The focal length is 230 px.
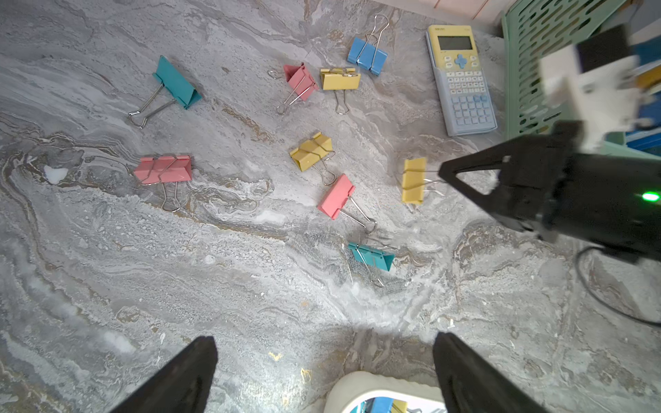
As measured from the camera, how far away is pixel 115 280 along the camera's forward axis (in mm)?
244

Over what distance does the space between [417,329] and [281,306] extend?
177 mm

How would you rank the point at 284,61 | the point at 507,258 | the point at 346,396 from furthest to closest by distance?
the point at 507,258 → the point at 284,61 → the point at 346,396

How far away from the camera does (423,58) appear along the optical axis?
354mm

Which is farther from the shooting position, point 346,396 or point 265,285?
point 265,285

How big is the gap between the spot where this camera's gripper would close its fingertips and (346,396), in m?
0.179

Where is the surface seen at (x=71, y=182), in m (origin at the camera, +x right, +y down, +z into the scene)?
(-0.271, -0.029, 0.247)

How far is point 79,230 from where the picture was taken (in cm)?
24.3

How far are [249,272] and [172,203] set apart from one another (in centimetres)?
11.4

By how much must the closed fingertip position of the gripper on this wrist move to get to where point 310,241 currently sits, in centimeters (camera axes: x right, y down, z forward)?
(-1.8, -1.6, 19.3)

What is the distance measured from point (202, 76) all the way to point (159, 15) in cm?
8.8

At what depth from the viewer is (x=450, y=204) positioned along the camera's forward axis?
1.092ft

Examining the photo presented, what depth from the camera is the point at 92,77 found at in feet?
0.865

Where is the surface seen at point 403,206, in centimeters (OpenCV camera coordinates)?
(10.8, -0.6, 31.8)

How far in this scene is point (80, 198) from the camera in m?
0.247

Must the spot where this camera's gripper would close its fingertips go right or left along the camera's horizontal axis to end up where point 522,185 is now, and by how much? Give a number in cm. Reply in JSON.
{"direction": "right", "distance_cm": 14.0}

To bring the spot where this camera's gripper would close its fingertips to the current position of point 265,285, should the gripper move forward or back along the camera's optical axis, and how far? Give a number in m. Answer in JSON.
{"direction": "forward", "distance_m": 0.176}

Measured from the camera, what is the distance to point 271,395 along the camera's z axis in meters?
0.258

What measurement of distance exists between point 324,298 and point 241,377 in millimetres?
120

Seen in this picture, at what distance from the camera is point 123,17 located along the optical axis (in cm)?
27.8

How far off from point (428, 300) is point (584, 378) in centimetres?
27.8

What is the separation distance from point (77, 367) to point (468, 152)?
52.9 centimetres

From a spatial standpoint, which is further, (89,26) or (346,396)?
(89,26)

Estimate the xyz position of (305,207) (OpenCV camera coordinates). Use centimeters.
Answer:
(-2.4, -0.4, 29.2)

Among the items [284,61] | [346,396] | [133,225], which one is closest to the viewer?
[346,396]

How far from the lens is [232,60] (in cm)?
29.8

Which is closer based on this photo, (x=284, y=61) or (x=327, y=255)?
(x=327, y=255)
